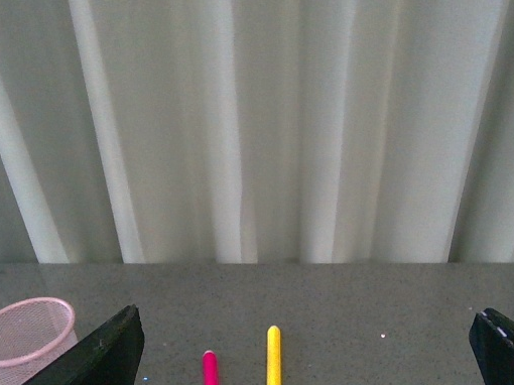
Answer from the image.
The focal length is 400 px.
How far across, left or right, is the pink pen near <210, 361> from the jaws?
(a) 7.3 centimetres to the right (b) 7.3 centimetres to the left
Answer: b
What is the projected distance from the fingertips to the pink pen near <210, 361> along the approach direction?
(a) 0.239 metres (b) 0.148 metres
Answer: a
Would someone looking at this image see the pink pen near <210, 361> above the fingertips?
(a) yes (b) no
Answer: b
